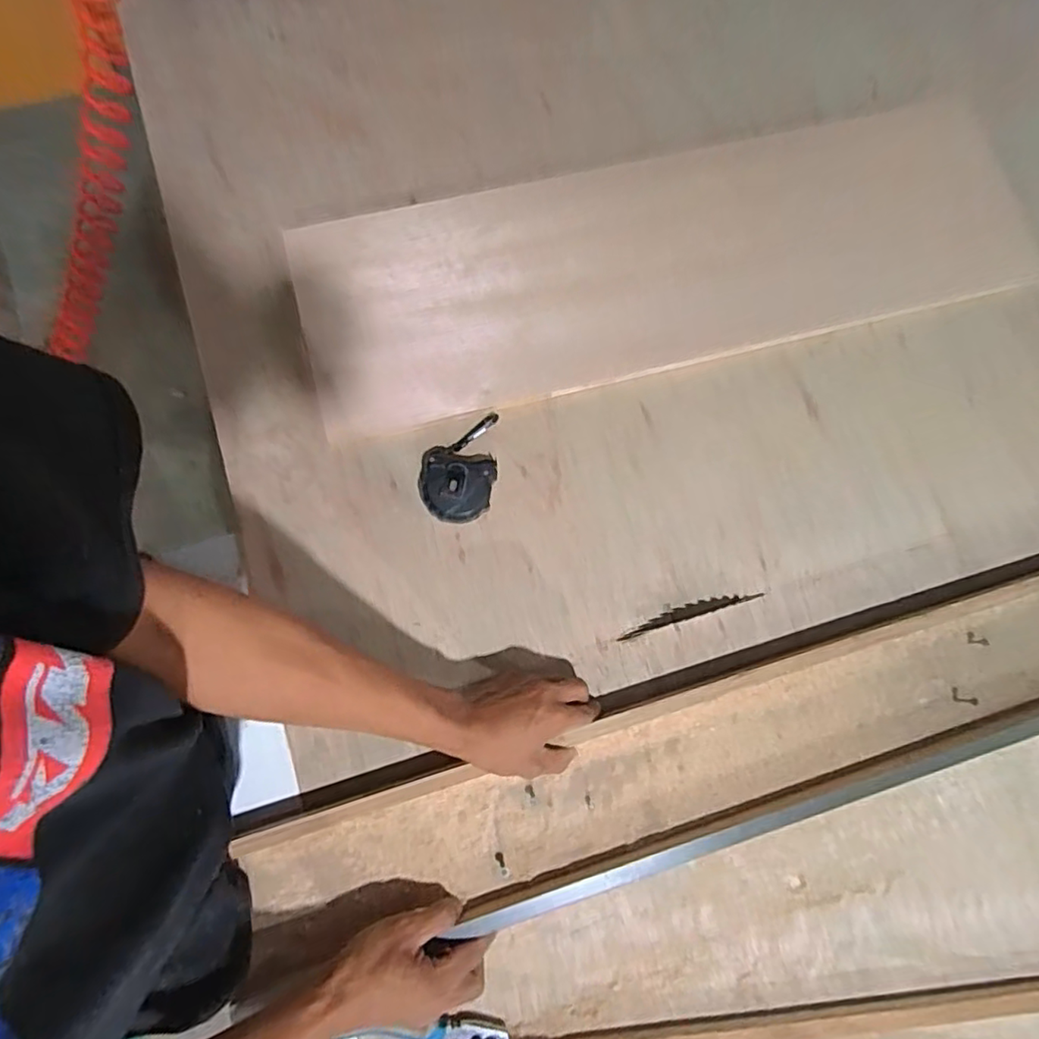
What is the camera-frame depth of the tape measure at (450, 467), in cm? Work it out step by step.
Opposite edges: (476, 422), (476, 519)
Real size parallel to the image plane ≈ 10.1 cm
Apparent size = 519 - 422 = 97 px
Focal length ≈ 590 px
Distance from the camera = focal length × real size / apparent size = 590 × 10.1 / 97 = 61.4 cm
